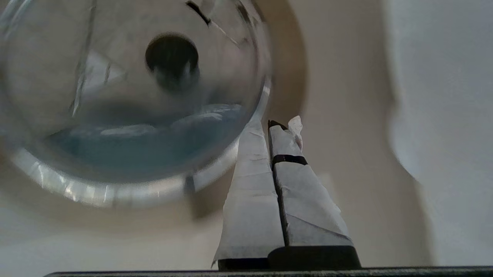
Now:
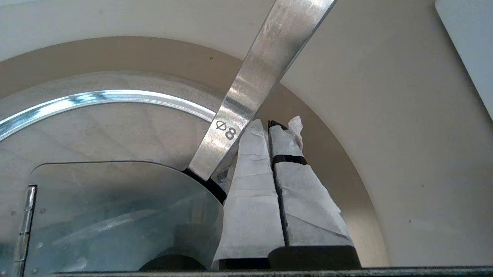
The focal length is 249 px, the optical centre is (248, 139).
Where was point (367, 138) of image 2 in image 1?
[313, 11]
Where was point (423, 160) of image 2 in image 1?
[350, 31]
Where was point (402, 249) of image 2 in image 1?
[324, 79]
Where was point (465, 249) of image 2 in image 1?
[366, 86]
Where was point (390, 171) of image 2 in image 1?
[325, 34]
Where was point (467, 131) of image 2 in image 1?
[386, 19]
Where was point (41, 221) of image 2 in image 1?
[102, 26]
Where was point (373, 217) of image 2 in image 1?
[308, 57]
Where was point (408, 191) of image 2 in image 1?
[335, 48]
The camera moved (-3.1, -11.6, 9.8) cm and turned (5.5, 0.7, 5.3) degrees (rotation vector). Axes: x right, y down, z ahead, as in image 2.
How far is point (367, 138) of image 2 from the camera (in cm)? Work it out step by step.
Same point in image 1: (313, 11)
Lens distortion: small
Corrected for the turn = (313, 11) rotated by (-5.5, -0.7, -5.3) degrees = (297, 35)
Parallax in y = 35 − 138 = -103 px
Pixels from centre = 35 − 139 = -104 px
Depth = (focal length × move down − pixels from centre × move ahead) / parallax = (249 × (-11.6) − (-104) × 9.8) / (-103) = (-2888.4 − (-1019.2)) / (-103) = -1869.2 / (-103) = 18.1 cm
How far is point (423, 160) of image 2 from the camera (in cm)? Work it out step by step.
Same point in image 1: (350, 31)
Lens distortion: small
Corrected for the turn = (350, 31) rotated by (-5.5, -0.7, -5.3) degrees = (334, 50)
Parallax in y = 50 − 160 = -110 px
Pixels from centre = 50 − 139 = -89 px
Depth = (focal length × move down − pixels from centre × move ahead) / parallax = (249 × (-11.6) − (-89) × 9.8) / (-110) = (-2888.4 − (-872.2)) / (-110) = -2016.2 / (-110) = 18.3 cm
